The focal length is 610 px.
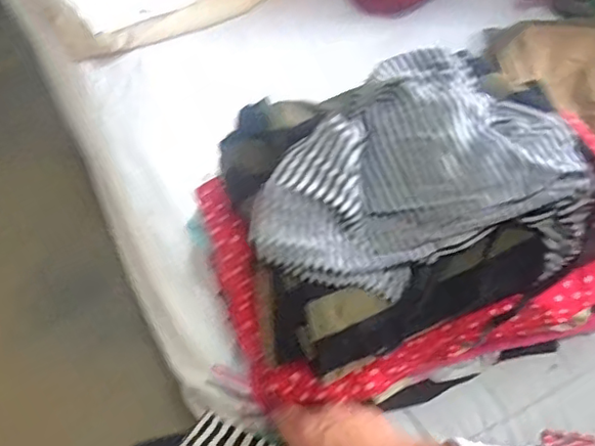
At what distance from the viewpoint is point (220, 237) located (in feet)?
1.490

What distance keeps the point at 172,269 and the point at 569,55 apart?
0.499 meters

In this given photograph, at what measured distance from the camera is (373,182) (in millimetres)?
399

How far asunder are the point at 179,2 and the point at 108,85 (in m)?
0.142

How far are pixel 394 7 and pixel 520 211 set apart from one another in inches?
18.41

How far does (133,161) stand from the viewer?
705mm

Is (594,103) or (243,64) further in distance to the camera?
(243,64)

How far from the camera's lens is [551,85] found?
669mm

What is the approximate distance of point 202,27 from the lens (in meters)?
0.805

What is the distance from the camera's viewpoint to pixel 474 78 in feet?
1.415

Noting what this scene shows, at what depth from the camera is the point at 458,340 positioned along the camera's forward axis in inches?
17.62

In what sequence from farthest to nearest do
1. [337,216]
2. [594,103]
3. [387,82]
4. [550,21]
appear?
1. [550,21]
2. [594,103]
3. [387,82]
4. [337,216]

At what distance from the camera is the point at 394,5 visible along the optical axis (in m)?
0.765

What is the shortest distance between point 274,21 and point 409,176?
50.1cm

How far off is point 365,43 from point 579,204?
1.516 ft

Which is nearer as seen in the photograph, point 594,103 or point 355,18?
point 594,103

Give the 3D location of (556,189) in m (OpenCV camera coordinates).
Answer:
(0.160, -0.021, 0.375)

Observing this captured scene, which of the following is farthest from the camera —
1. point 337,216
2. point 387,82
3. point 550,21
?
point 550,21

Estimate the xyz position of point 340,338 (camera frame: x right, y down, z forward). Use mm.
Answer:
(28, 75, 394)

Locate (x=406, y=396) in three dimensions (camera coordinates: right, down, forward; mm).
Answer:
(94, 150, 525)

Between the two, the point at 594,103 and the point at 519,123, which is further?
the point at 594,103

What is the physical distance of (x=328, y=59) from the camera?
0.774m

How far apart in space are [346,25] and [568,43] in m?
0.271
